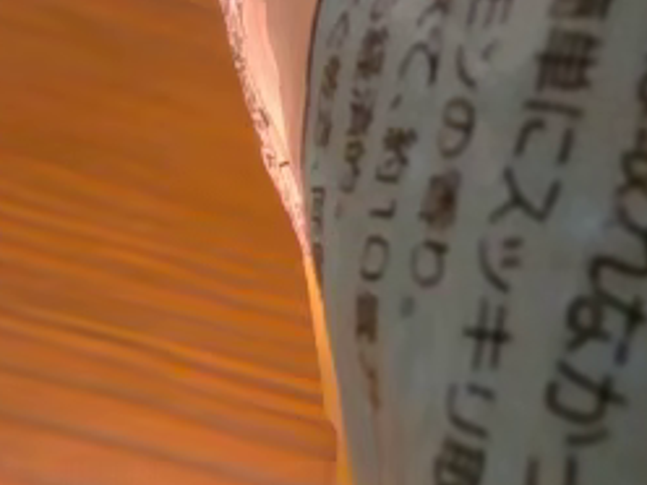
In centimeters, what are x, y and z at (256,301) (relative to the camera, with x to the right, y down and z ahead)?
(-1.8, 1.7, 25.2)

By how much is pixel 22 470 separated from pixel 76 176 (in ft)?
0.268

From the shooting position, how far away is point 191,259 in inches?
10.02

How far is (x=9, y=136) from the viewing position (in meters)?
0.261

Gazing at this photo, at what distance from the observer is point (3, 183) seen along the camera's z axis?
0.847 ft

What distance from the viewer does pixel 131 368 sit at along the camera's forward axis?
0.248 metres

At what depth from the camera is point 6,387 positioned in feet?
0.809

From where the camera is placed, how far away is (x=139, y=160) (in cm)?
26.0

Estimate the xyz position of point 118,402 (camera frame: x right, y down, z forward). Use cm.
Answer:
(-5.4, 4.4, 24.6)

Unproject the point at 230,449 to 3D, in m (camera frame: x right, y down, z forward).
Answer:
(-0.024, 0.058, 0.244)

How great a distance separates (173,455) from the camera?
24.3 centimetres

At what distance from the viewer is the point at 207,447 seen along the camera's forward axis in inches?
9.60

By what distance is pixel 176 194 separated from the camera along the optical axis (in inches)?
10.18
